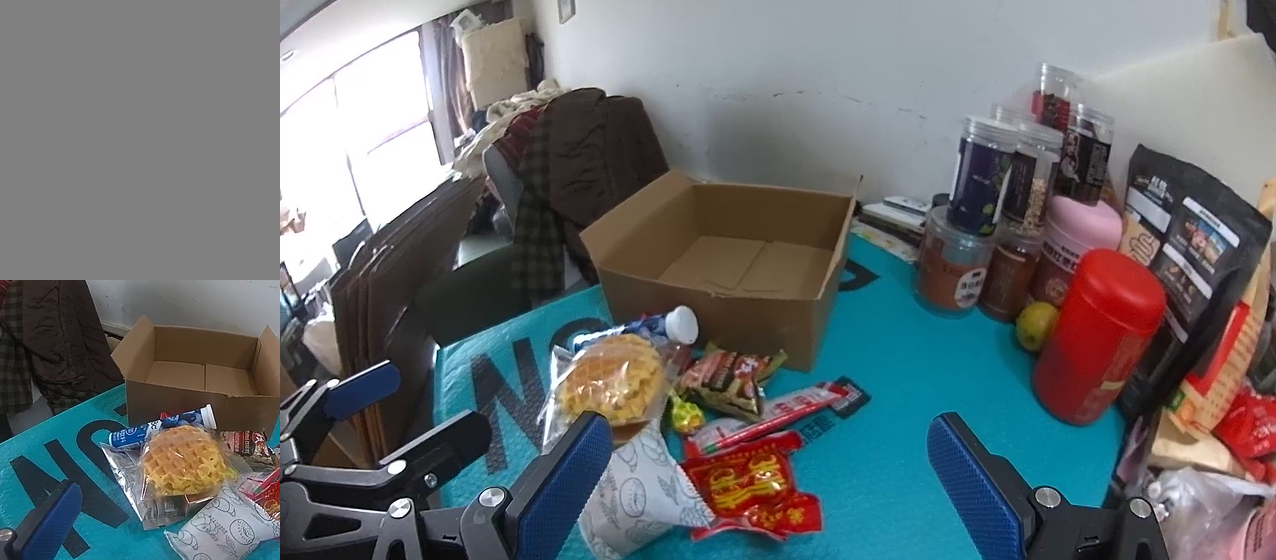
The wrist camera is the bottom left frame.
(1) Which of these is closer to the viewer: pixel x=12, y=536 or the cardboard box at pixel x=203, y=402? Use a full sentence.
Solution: In the comparison between pixel x=12, y=536 and the cardboard box at pixel x=203, y=402, the closer to the camera is pixel x=12, y=536.
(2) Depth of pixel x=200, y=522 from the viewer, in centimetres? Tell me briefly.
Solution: Along the camera's viewing axis, pixel x=200, y=522 is 22.3 cm out.
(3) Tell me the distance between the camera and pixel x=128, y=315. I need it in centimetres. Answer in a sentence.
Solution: The distance from the camera to pixel x=128, y=315 comes out to 97.7 cm.
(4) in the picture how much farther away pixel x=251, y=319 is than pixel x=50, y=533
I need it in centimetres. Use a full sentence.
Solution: Pixel x=251, y=319 is farther from the camera than pixel x=50, y=533 by 54.7 cm.
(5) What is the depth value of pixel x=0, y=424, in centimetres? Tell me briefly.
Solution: The range from the camera to pixel x=0, y=424 is 90.4 cm.
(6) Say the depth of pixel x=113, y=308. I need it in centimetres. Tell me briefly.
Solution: Pixel x=113, y=308 lies at roughly 102.0 cm from the camera.
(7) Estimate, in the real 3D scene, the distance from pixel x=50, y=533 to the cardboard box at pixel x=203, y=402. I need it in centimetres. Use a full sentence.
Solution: Pixel x=50, y=533 and the cardboard box at pixel x=203, y=402 sit about 28.1 cm from each other.
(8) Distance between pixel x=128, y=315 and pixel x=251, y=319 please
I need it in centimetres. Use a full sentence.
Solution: Measured in 3D, the distance from pixel x=128, y=315 to pixel x=251, y=319 is 53.2 cm.
